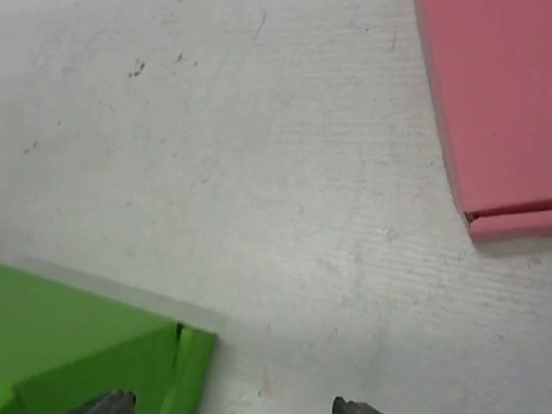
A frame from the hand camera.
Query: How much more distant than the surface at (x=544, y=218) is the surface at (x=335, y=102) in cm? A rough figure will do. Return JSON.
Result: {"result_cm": 6}
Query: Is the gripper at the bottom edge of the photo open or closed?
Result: The gripper is open, with its two dark tips apart.
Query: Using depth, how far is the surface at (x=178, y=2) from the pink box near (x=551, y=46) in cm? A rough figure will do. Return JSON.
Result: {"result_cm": 19}
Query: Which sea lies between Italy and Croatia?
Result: The Adriatic Sea
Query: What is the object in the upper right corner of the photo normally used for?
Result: It is a box, normally used for holding or shipping things.
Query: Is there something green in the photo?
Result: Yes, at the lower left.
